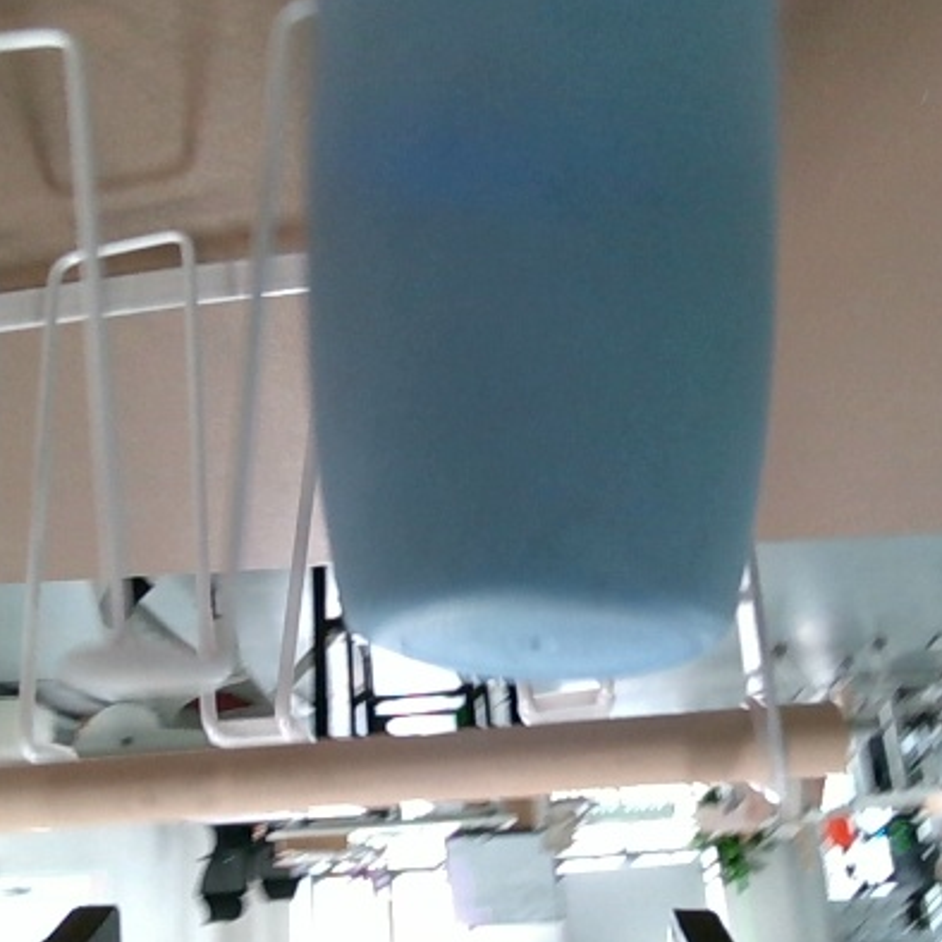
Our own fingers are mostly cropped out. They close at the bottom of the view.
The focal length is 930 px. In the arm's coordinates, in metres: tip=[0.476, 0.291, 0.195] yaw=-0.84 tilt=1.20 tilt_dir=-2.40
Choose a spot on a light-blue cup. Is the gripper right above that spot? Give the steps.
Light-blue cup: pixel (536, 326)
Spot straight below the gripper: (368, 53)
Error right in the image: about 0.027 m
Error up in the image: about 0.060 m (measured in the arm's xy plane; from this camera angle, the point appears below the landing spot)
Image right, in the arm's axes = (cos(yaw), sin(yaw)) = (cos(-0.84), sin(-0.84)) = (0.667, -0.745)
Image up, in the arm's axes = (-sin(yaw), cos(yaw)) = (0.745, 0.667)
Move = error right * image right + error up * image up = 0.027 * (0.667, -0.745) + 0.060 * (0.745, 0.667) = (0.063, 0.020) m
Target = tip + move = (0.476, 0.291) + (0.063, 0.020) = (0.539, 0.311) m
Distance to move = sqrt(0.063^2 + 0.020^2) = 0.066 m
Lined up (within 0.02 m)? 0.066 >= 0.02, so no
